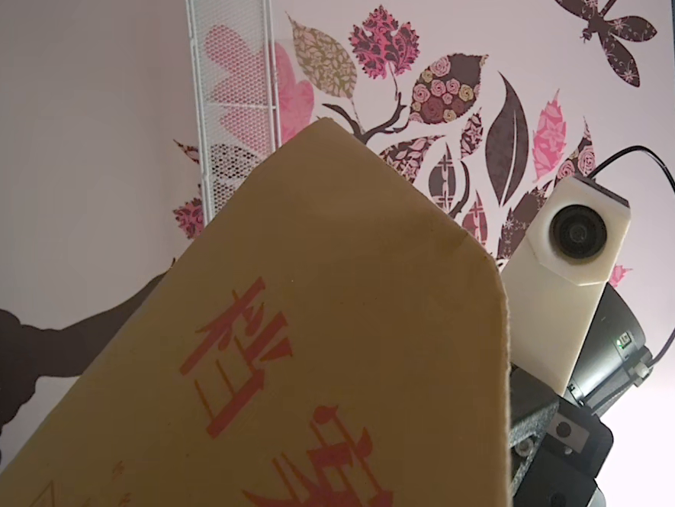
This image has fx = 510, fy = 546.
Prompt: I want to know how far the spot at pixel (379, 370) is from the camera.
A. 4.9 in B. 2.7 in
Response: A.

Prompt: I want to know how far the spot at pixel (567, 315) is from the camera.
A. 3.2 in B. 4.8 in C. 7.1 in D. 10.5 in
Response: C.

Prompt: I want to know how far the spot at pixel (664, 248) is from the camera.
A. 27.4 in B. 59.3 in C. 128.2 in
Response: A.

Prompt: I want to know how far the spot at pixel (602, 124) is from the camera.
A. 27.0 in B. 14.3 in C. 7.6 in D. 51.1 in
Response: A.

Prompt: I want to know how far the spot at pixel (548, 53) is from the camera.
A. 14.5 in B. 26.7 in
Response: B.

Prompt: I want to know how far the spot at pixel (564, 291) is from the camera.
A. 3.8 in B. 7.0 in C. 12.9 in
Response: B.

